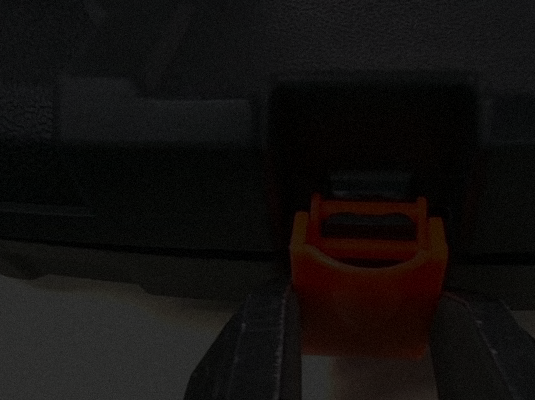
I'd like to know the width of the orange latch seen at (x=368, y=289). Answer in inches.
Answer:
1.1
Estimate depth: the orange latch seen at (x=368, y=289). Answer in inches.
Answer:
3.5
